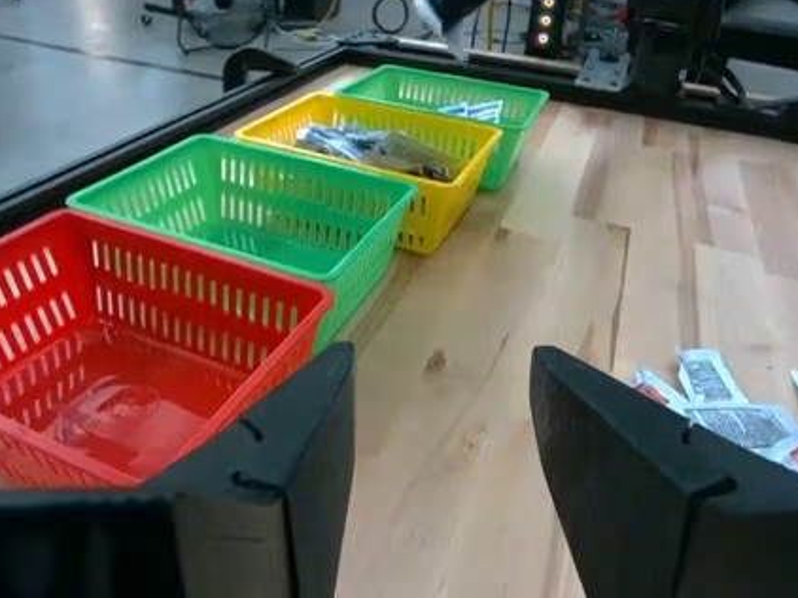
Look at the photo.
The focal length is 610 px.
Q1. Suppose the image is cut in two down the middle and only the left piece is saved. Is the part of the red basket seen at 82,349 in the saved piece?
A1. yes

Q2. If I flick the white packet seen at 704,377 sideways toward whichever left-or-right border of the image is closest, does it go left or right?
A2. right

